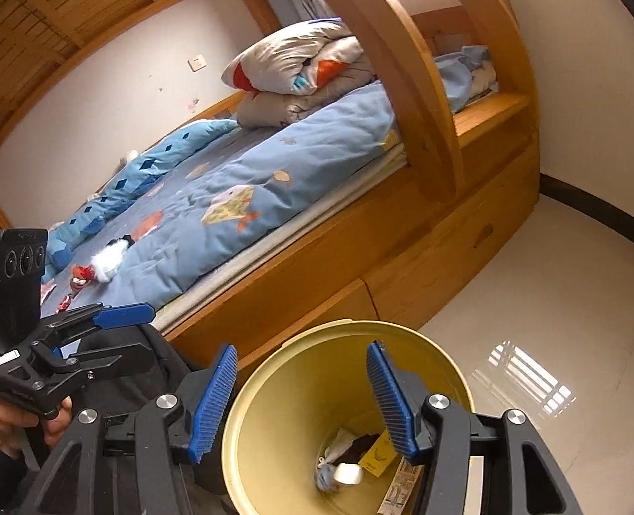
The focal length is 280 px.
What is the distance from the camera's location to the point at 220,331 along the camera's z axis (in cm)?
38.0

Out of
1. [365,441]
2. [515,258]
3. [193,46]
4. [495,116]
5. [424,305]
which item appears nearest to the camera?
[495,116]

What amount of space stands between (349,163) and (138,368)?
0.368m

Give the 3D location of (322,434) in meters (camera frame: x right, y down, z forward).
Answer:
(0.015, 0.332, 0.455)

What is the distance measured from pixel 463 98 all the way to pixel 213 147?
109.5 centimetres

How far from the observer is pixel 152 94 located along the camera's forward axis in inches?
47.26

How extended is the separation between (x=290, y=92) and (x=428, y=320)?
2.248 feet

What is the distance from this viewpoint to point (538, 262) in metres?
0.571

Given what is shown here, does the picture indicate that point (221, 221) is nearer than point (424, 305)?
Yes

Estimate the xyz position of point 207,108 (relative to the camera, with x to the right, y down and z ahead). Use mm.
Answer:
(-616, -879, 1384)

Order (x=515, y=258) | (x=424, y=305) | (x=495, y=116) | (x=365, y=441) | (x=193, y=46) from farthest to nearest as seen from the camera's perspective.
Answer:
(x=193, y=46)
(x=515, y=258)
(x=424, y=305)
(x=365, y=441)
(x=495, y=116)

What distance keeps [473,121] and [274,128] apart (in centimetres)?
68.6

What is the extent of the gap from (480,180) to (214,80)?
152.8cm

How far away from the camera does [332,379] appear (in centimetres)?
40.7

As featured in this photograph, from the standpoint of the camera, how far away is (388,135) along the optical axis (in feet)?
1.302

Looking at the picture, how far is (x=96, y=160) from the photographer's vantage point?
1.176m

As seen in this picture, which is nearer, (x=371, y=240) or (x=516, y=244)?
(x=371, y=240)

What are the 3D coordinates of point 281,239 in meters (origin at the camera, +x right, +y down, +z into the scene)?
(-0.050, -0.025, 0.392)

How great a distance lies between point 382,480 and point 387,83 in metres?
0.627

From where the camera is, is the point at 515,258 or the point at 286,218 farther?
the point at 515,258

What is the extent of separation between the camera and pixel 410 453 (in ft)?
0.209

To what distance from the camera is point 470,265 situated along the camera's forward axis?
1.962 feet

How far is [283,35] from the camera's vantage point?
657 millimetres
